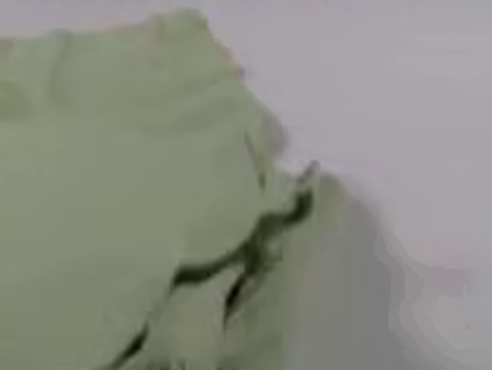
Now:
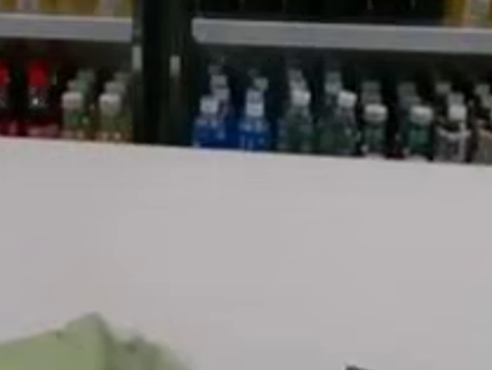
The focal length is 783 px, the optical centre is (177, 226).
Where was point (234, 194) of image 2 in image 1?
[285, 25]
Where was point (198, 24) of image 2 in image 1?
out of view
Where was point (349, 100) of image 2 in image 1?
out of view
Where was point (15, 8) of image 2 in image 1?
out of view
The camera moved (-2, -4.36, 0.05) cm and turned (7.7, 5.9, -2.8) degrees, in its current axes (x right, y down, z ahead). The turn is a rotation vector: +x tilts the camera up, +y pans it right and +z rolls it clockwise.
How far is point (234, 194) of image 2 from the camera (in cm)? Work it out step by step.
In image 1: (285, 25)
Lens distortion: small
With the camera's turn undone = (285, 25) rotated by (-7.7, -5.9, 2.8) degrees = (209, 139)
Parallax in y = 139 − 194 = -55 px
Pixels from centre = 139 − 226 = -87 px
Depth = (focal length × move down − pixels from centre × move ahead) ÷ parallax = (783 × (-4.36) − (-87) × 0.05) ÷ (-55) = (-3413.88 − (-4.35)) ÷ (-55) = -3409.53 ÷ (-55) = 62.0 cm
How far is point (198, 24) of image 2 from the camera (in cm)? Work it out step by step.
In image 1: out of view, so can't triangulate
Depth by eye ≈ 132.0 cm
